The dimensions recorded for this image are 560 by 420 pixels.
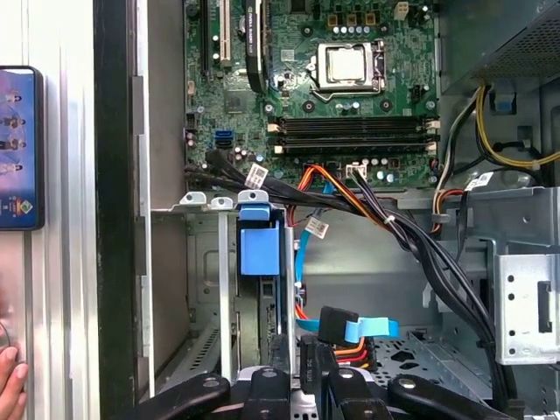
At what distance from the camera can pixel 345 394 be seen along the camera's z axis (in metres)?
0.098

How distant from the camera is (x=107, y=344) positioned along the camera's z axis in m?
0.178

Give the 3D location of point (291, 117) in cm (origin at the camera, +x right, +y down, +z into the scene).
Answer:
(1.1, -9.3, 33.4)

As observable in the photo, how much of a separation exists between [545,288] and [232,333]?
0.176 m

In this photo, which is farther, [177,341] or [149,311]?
[177,341]

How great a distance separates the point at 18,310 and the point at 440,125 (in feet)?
1.552

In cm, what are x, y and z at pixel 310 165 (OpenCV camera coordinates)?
(2.7, -4.3, 30.9)

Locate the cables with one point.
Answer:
(385, 219)

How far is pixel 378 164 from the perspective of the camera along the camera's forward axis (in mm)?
331

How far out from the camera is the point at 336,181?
28.8 cm

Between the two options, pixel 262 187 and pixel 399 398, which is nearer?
pixel 399 398

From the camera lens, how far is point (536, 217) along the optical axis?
20.4 cm

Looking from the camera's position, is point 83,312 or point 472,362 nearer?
point 472,362

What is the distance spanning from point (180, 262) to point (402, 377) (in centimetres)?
25.1

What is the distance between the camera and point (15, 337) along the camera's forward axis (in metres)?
0.358

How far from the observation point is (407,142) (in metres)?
0.327

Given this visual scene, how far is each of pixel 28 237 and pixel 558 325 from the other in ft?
1.481

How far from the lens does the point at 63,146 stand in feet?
1.173
